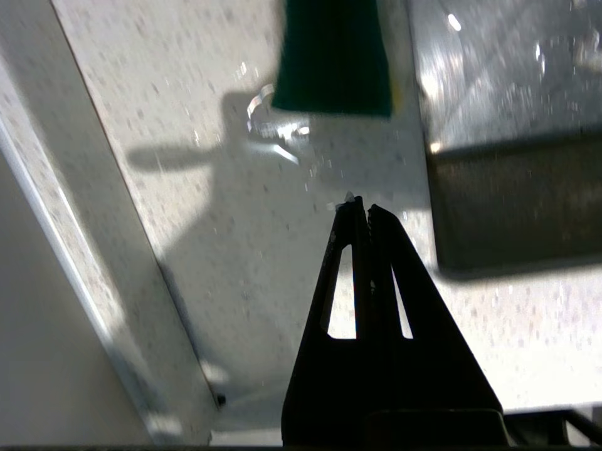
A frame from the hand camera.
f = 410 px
Point column 149, row 176 is how far from the camera?
A: 223 millimetres
B: 145 millimetres
A
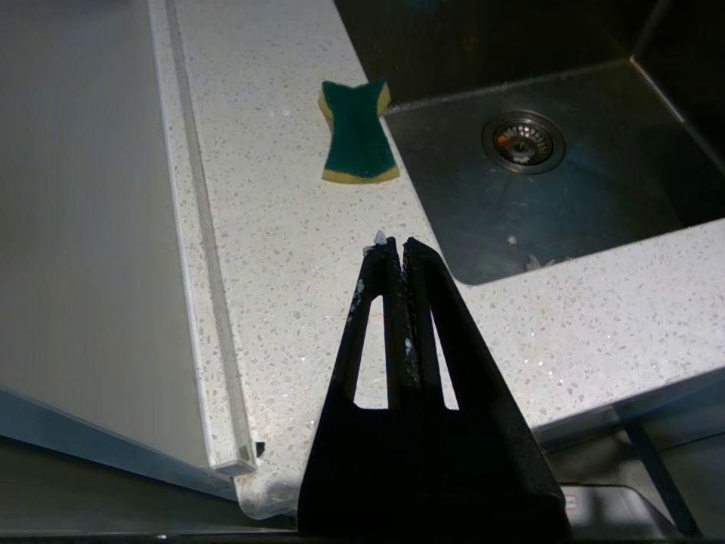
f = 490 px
Point column 217, row 190 is how far from the camera?
A: 490 millimetres
B: 235 millimetres
C: 339 millimetres
C
